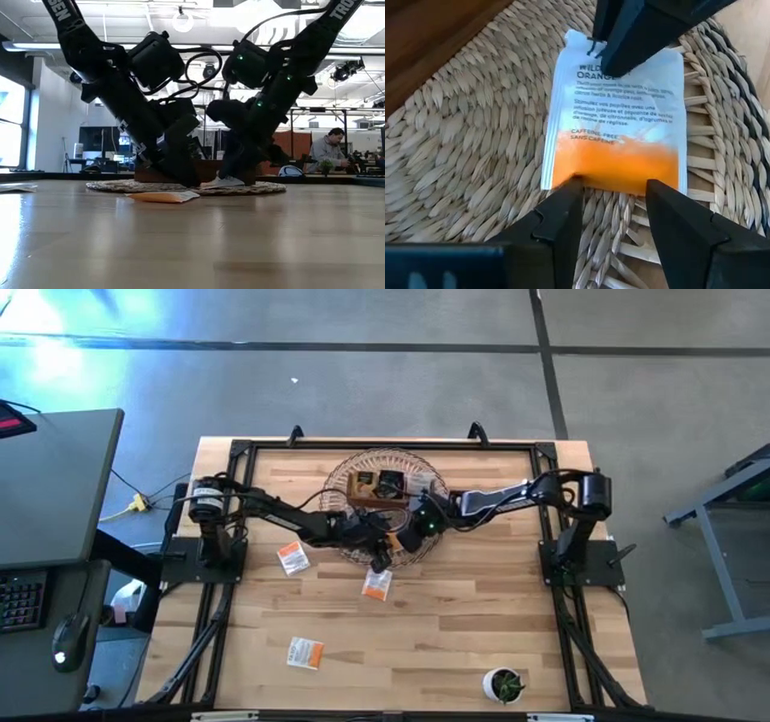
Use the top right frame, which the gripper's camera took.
Does pointing the jaws straight at the white-and-orange tea sachet at pixel (614, 112) require an upward or a downward shift in the gripper camera image? up
Tell me the sideways distance I'd have to cover to line up with the white-and-orange tea sachet at pixel (614, 112). Measure in cm. Leave out the unit. Use signs: + is left. 0.2
Quick one: depth of the white-and-orange tea sachet at pixel (614, 112), in cm? Leave out the unit. 11.6
